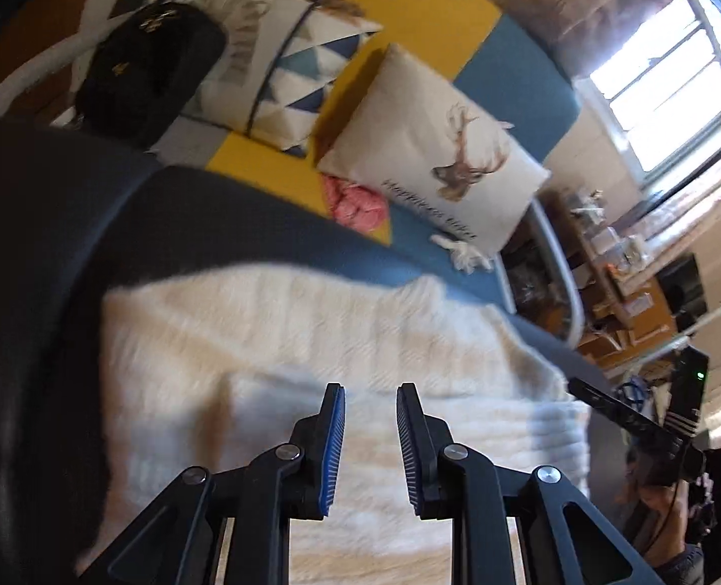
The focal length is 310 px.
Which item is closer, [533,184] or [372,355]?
[372,355]

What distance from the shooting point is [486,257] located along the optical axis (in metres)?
0.754

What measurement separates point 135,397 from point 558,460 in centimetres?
31.3

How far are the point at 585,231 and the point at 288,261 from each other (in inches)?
47.38

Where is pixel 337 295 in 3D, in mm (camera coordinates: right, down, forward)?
(-15, 2, 196)

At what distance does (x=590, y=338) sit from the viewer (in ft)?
3.217

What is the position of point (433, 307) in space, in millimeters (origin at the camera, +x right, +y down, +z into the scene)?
(55, 11, 233)

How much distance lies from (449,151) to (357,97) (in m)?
0.225

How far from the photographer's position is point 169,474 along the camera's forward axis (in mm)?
87

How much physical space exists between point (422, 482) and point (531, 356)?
0.265m

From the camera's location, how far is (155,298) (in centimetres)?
11.8

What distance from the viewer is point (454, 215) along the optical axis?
0.657 meters

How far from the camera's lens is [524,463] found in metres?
0.191

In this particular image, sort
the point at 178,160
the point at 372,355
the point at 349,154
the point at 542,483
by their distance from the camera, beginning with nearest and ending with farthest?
the point at 542,483, the point at 372,355, the point at 178,160, the point at 349,154

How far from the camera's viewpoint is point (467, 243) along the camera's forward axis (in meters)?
0.717

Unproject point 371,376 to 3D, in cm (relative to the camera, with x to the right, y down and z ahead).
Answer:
(0.6, 5.0, 18.1)

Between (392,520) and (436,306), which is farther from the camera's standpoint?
(436,306)

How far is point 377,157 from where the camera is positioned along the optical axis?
55.8 cm

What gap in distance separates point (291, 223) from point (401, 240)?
412 millimetres

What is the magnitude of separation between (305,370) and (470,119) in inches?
23.77

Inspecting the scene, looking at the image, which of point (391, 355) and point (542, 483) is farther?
point (391, 355)

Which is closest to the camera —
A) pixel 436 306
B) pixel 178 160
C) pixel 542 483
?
pixel 542 483

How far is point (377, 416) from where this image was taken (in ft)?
0.496
